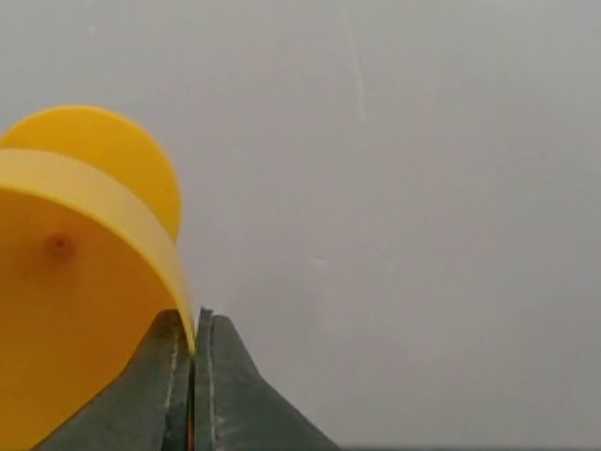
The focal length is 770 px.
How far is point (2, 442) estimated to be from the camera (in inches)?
6.08

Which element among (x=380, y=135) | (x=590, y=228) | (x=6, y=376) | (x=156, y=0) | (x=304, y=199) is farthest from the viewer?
(x=156, y=0)

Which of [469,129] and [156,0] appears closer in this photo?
[469,129]

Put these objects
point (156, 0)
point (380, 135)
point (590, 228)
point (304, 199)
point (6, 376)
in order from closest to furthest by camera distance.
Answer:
point (6, 376) → point (590, 228) → point (380, 135) → point (304, 199) → point (156, 0)

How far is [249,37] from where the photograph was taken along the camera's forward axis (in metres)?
0.404

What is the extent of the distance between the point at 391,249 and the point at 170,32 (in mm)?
177

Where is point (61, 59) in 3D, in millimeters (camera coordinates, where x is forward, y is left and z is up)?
(481, 155, 108)

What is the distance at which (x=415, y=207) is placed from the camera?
0.372 meters

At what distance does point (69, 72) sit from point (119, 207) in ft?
1.233

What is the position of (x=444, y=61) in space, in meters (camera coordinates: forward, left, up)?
(0.353, -0.063, 0.073)

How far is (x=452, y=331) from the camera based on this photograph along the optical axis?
37.2 cm

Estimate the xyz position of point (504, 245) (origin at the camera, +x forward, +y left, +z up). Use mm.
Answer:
(352, -89, -9)

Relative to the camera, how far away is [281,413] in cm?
9.3

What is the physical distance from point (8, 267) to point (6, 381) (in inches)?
0.99

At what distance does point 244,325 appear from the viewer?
1.438 ft

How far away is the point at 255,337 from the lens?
43.5 centimetres

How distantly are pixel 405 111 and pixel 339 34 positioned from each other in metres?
0.051

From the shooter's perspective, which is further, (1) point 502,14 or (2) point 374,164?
(2) point 374,164

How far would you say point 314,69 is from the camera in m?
0.388

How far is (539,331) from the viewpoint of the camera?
35.1 centimetres

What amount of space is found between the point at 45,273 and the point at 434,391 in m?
0.257

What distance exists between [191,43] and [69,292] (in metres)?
0.282
